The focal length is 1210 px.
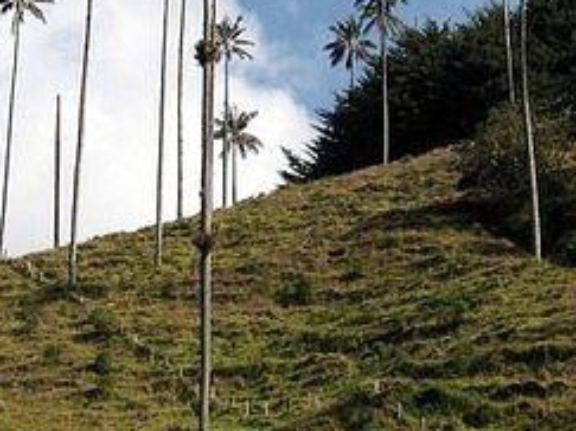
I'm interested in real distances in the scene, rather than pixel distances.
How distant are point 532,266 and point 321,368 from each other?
47.8ft

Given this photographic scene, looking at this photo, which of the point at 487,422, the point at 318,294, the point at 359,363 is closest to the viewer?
the point at 487,422

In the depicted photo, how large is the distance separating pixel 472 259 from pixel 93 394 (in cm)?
2214

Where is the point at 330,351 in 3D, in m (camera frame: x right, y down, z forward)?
(1.96, 6.22, 55.49)

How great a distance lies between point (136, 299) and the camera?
67.2 m

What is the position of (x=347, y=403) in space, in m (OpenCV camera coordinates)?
(2.31, 7.34, 47.35)

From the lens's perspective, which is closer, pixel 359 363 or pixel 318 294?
pixel 359 363

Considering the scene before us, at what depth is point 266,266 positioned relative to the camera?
70.1 meters

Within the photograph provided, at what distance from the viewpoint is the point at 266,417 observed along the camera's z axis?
48.5 m

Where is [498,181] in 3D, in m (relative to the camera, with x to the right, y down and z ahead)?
(12.39, -2.02, 70.84)

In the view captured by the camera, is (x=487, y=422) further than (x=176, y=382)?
No

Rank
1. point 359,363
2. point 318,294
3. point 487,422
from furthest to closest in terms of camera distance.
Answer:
1. point 318,294
2. point 359,363
3. point 487,422

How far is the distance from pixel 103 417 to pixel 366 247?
25.0m

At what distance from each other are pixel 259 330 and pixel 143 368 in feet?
22.2

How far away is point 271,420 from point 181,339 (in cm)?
1309

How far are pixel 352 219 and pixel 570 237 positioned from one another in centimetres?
1757

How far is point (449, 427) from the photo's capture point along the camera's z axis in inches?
1737

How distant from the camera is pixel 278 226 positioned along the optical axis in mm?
79511

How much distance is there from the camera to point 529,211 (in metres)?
68.9

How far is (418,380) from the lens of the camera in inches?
1922

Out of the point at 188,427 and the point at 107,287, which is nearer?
the point at 188,427

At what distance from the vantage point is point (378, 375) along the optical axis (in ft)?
166

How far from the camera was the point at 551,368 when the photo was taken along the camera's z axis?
47.2m
